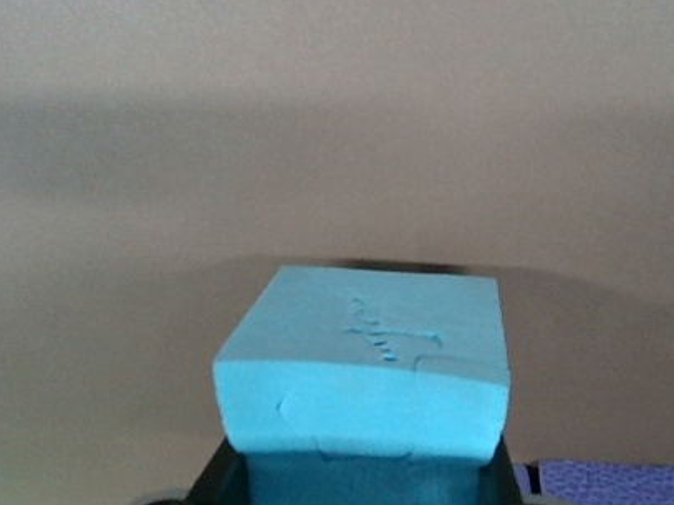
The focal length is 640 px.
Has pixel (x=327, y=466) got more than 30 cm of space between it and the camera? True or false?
false
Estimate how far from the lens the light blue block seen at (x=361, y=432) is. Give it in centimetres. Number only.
13.5
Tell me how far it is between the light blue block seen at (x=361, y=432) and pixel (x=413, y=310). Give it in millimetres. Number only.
35
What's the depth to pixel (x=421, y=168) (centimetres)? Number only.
19.0
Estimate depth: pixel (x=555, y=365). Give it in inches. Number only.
8.0
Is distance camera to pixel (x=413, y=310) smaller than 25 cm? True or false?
true
